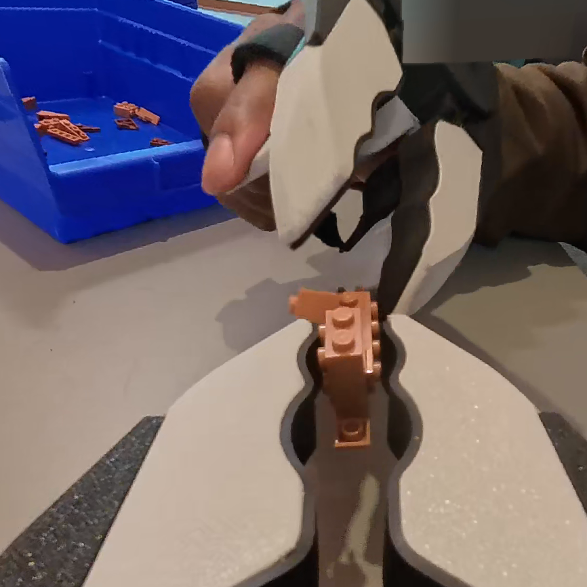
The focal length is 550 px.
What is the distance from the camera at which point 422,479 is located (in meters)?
0.077

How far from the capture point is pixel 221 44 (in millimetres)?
483

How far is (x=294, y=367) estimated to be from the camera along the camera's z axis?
0.107 m

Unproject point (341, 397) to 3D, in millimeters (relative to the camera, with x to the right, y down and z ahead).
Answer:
(11, 24, 119)

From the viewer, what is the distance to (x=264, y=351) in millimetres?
113

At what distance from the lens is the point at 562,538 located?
0.065 meters

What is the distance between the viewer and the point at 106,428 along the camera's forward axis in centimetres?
23.2

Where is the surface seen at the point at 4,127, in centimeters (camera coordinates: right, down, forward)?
(-15.2, -8.5, 32.9)

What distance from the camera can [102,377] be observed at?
0.259 m

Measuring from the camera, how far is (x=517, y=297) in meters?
0.348

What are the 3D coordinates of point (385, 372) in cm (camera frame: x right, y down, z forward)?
(2.2, 1.9, 12.3)

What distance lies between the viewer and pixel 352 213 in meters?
0.436
